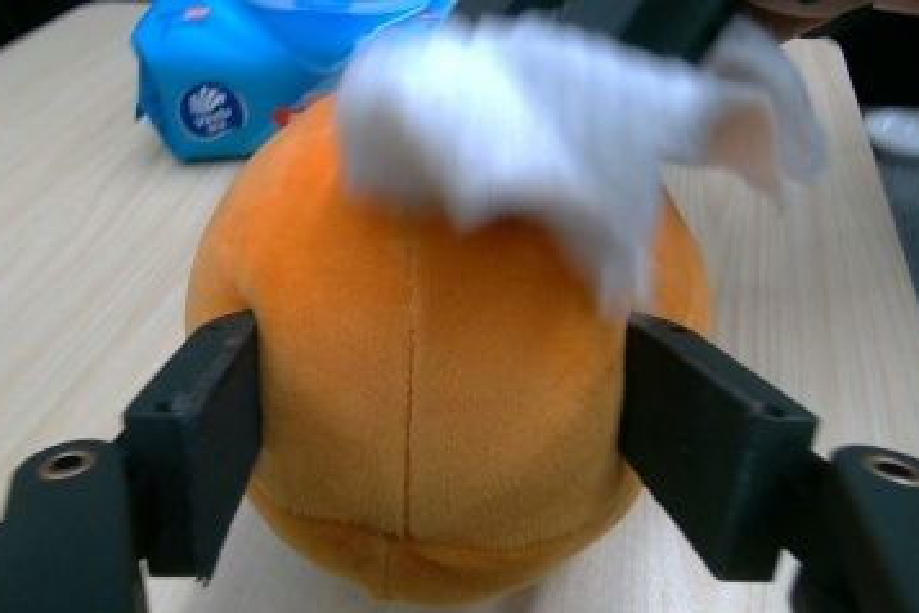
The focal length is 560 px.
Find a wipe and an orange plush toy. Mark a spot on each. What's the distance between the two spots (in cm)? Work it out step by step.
Wipe: pixel (500, 153), depth ≈ 7.9 cm
Orange plush toy: pixel (444, 475), depth ≈ 8.2 cm
Offset across the image ≈ 4.7 cm
Depth offset = 8.2 − 7.9 = 0.3 cm
Total distance = √(offset across the image² + depth offset²) = √(4.7² + 0.3²) = 4.7 cm
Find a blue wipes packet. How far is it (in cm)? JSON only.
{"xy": [243, 57], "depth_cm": 26.6}
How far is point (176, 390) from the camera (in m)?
0.069
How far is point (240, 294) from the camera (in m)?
0.091
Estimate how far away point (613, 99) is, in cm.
8.2
